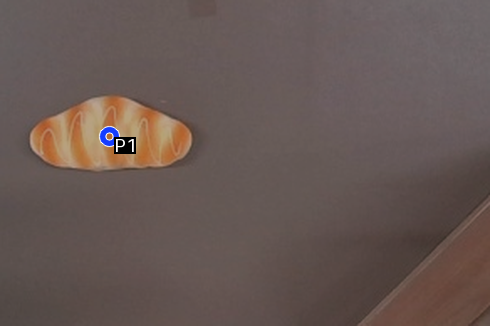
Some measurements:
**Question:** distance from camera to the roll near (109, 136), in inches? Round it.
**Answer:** Roughly 21 in.

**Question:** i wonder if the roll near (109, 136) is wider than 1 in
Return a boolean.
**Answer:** True

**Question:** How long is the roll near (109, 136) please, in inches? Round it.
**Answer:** Roughly 5 in.

